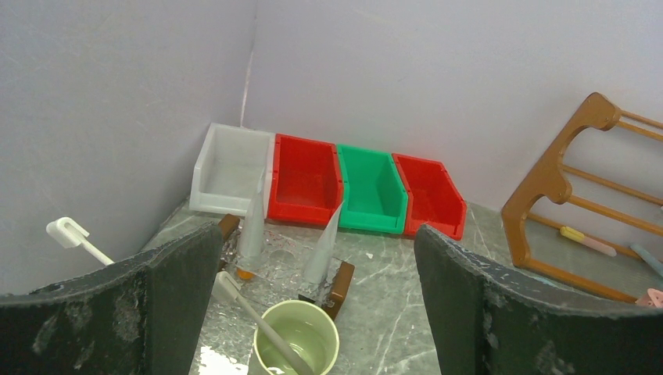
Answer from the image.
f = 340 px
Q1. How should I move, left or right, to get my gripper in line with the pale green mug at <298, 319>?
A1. left

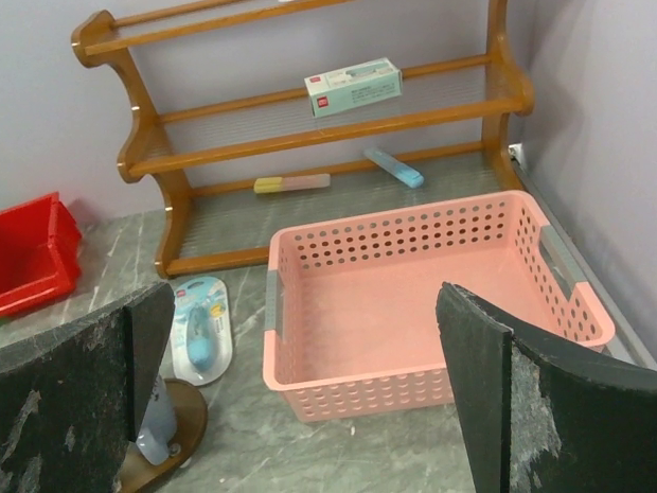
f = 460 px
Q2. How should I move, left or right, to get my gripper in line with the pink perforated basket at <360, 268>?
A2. right

